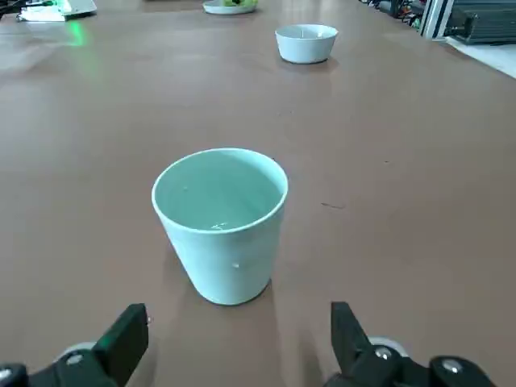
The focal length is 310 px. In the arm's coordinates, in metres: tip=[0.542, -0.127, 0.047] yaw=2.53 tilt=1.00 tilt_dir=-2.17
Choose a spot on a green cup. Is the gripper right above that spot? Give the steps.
Green cup: pixel (222, 222)
Spot straight below the gripper: (246, 348)
Offset right in the image ≈ -0.021 m
Offset up in the image ≈ 0.087 m
Image right, in the arm's axes = (cos(yaw), sin(yaw)) = (cos(2.53), sin(2.53)) = (-0.819, 0.574)
Image up, in the arm's axes = (-sin(yaw), cos(yaw)) = (-0.574, -0.819)
Move = offset right × image right + offset up × image up = -0.021 × (-0.819, 0.574) + 0.087 × (-0.574, -0.819) = (-0.033, -0.083) m
Goal = tip + move = (0.542, -0.127) + (-0.033, -0.083) = (0.509, -0.210) m
Length of the move = √((-0.033)² + (-0.083)²) = 0.089 m
Lined up (within 0.02 m)? 0.089 ≥ 0.02, so no
